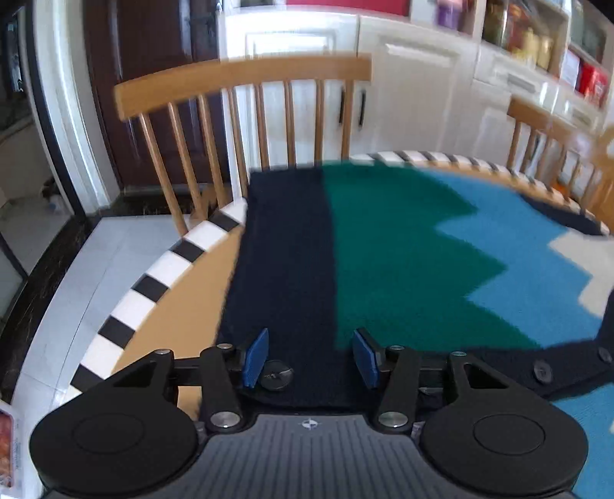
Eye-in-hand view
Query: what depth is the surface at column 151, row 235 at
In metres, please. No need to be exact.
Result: 1.47 metres.
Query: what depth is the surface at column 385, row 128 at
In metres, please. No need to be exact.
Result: 0.94 metres.
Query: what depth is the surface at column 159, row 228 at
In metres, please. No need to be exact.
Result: 1.51 metres.
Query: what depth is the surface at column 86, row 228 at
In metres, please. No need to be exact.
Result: 1.50 metres.
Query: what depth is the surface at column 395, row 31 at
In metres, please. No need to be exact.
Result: 0.68 metres.
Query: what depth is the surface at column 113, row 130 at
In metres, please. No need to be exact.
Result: 1.37 metres.
